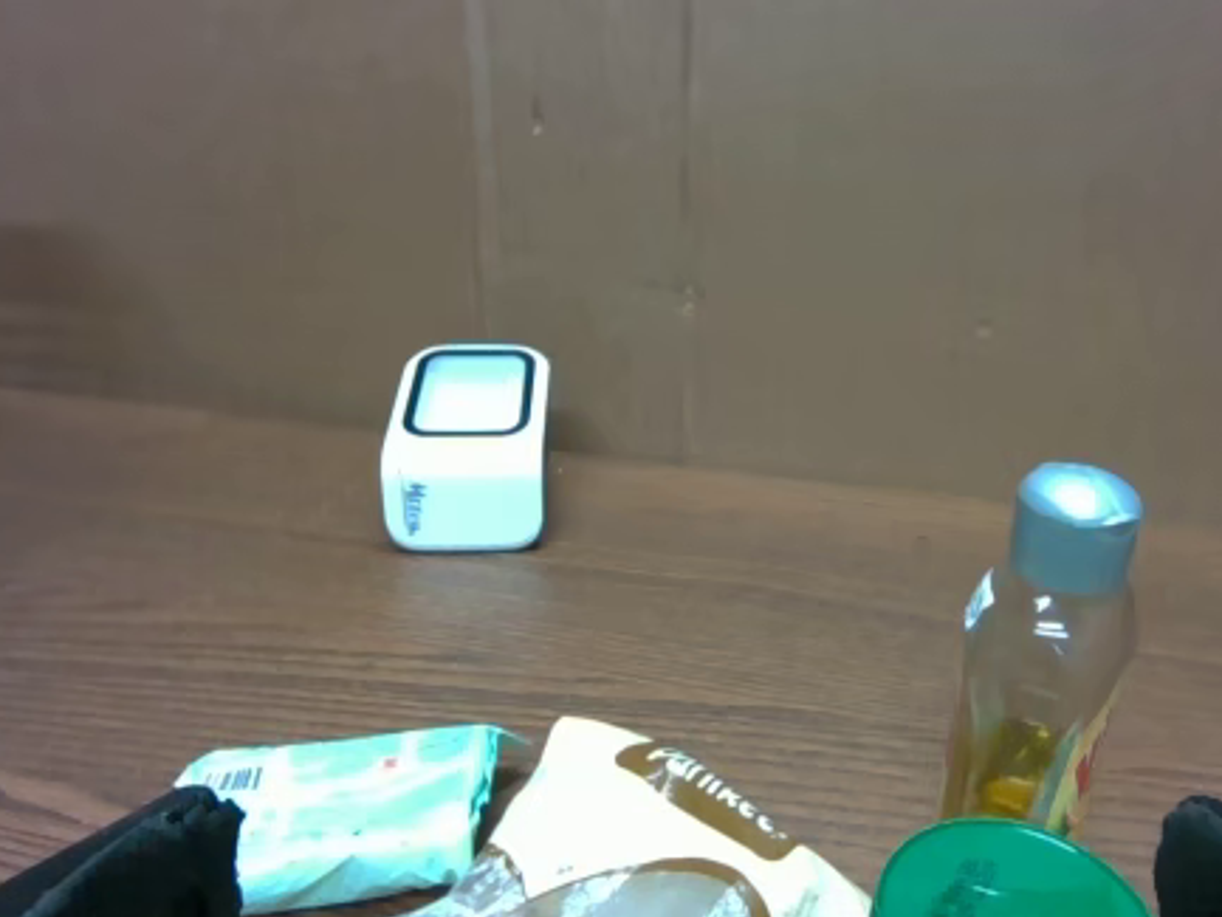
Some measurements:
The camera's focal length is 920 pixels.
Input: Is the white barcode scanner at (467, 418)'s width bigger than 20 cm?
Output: No
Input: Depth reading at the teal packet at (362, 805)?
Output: Approximately 31.2 cm
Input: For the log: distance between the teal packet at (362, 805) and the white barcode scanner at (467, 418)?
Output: Approximately 26.4 cm
